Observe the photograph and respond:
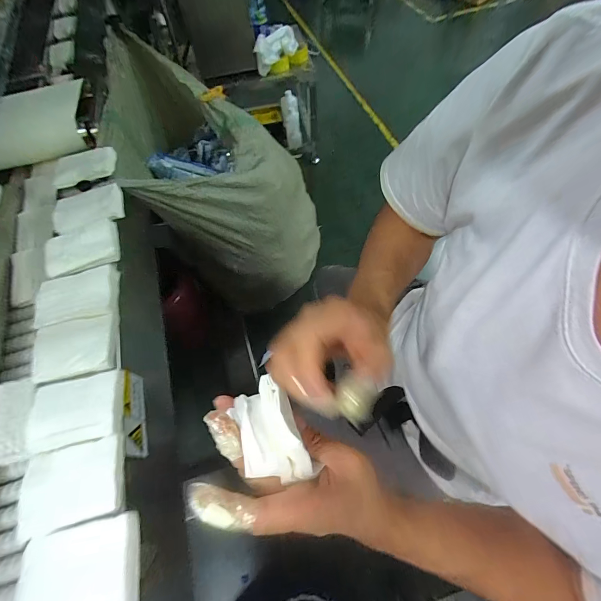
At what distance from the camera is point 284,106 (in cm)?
174.9

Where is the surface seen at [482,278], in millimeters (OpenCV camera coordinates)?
(143, -17, 254)

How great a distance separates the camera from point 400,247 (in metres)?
0.398

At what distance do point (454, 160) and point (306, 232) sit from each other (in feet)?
2.871

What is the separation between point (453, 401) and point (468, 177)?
21.1 cm

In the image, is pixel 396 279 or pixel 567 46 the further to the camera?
pixel 396 279

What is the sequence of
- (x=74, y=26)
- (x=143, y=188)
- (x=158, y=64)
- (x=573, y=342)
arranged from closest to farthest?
(x=573, y=342), (x=143, y=188), (x=158, y=64), (x=74, y=26)

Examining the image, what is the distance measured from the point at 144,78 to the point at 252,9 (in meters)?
0.707

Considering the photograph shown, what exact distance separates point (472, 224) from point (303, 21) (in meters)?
2.480

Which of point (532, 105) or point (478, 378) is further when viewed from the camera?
point (478, 378)

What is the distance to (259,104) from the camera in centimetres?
182.9

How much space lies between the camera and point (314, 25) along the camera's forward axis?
7.109ft

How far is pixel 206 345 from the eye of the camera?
1.291 meters

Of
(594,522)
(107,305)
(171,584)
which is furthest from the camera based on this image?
(171,584)

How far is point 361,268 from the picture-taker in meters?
0.419

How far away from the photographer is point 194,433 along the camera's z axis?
1322 millimetres

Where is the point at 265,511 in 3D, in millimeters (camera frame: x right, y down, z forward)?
(-25, 150, 229)

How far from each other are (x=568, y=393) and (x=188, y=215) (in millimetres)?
699

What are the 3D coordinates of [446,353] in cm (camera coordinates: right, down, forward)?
(14.1, 5.1, 31.0)

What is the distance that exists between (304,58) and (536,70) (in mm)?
1661

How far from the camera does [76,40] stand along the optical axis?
98.8 centimetres

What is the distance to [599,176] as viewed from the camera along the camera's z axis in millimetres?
178

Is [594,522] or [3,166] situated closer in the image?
[594,522]
